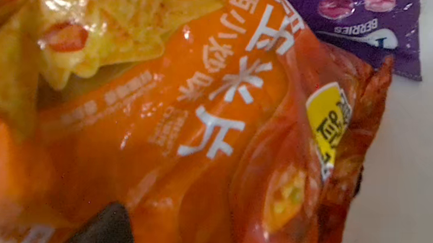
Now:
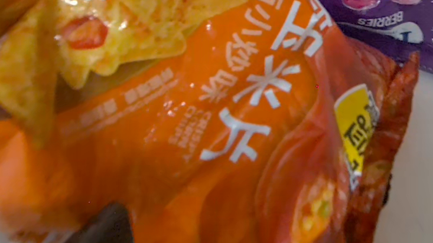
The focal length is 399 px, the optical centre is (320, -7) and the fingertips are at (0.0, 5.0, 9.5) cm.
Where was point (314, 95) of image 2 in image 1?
[285, 89]
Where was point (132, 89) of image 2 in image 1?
[111, 91]
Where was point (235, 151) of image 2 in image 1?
[211, 147]
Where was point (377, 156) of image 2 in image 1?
[351, 151]
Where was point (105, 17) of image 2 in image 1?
[85, 22]
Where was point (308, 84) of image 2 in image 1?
[279, 80]
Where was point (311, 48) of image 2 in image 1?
[282, 47]
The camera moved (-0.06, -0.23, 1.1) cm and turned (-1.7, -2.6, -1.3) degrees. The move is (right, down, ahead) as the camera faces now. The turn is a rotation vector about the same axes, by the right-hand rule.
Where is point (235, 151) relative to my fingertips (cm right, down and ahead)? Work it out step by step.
Same point in image 1: (211, 147)
Lens distortion: small
Without the rotation = (211, 147) rotated by (1.7, 2.6, 1.3) degrees = (228, 130)
Shift in y = 130 - 151 = -21 px
Pixels from centre = 130 - (-7) = 137 px
Depth = (focal length × move down - pixels from centre × move ahead) / shift = (399 × (-0.23) - 137 × 1.1) / (-21) = (-91.77 - 150.7) / (-21) = -242.47 / (-21) = 11.5 cm
Right of the camera ≈ -2.5 cm
Down from the camera ≈ 4.3 cm
From the fingertips = (right, down, depth) - fingertips = (-2.5, 4.3, 11.5) - (0.0, 5.0, 9.5) = (-2.5, -0.7, 2.0) cm
Between the fingers? no
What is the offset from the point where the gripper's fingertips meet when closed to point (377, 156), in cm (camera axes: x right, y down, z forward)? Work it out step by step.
Same point in image 1: (351, 151)
Lens distortion: small
Without the rotation = (351, 151) rotated by (1.7, 2.6, 1.3) degrees = (365, 139)
Shift in y = 139 - 156 = -17 px
Pixels from centre = 139 - (-7) = 146 px
Depth = (focal length × move down - pixels from centre × move ahead) / shift = (399 × (-0.23) - 146 × 1.1) / (-17) = (-91.77 - 160.6) / (-17) = -252.37 / (-17) = 14.8 cm
Right of the camera ≈ 2.1 cm
Down from the camera ≈ 5.7 cm
From the fingertips = (right, down, depth) - fingertips = (2.1, 5.7, 14.8) - (0.0, 5.0, 9.5) = (2.1, 0.7, 5.3) cm
Between the fingers? no
